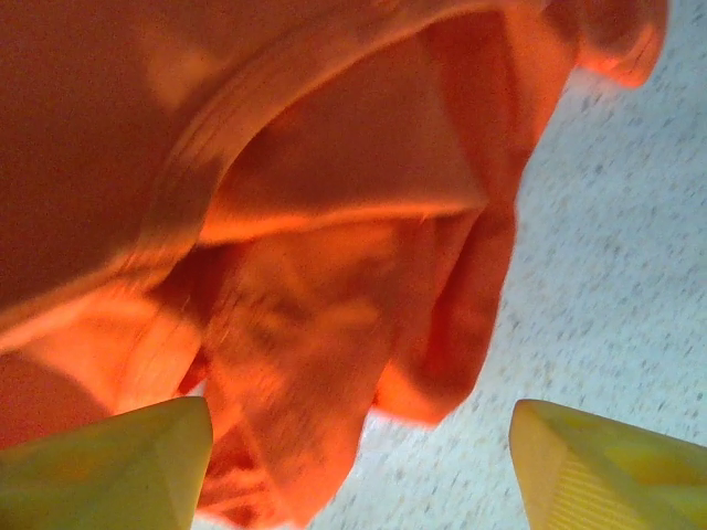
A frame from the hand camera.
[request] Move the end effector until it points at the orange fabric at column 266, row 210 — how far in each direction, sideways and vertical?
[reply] 0.025 m to the left, 0.033 m up.
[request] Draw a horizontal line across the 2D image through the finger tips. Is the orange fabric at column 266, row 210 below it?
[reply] No.
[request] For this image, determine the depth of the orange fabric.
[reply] 0.116 m.
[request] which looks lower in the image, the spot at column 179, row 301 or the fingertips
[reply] The fingertips.
